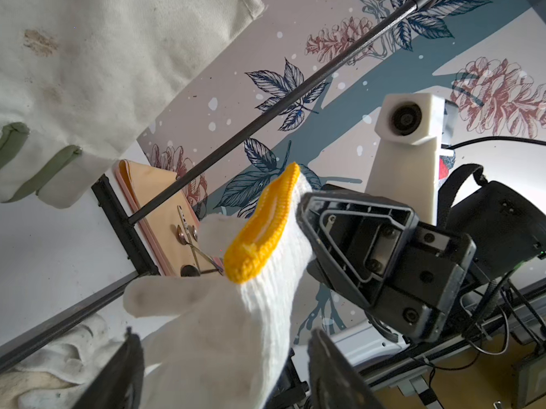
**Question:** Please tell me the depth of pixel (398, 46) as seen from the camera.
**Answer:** The depth is 0.727 meters.

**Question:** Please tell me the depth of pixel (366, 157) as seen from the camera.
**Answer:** The depth is 0.760 meters.

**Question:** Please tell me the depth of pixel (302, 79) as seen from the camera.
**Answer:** The depth is 0.751 meters.

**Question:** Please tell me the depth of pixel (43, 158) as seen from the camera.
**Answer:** The depth is 0.183 meters.

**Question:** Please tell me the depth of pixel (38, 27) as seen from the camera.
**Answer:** The depth is 0.137 meters.

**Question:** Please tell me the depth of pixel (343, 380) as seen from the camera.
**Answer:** The depth is 0.073 meters.

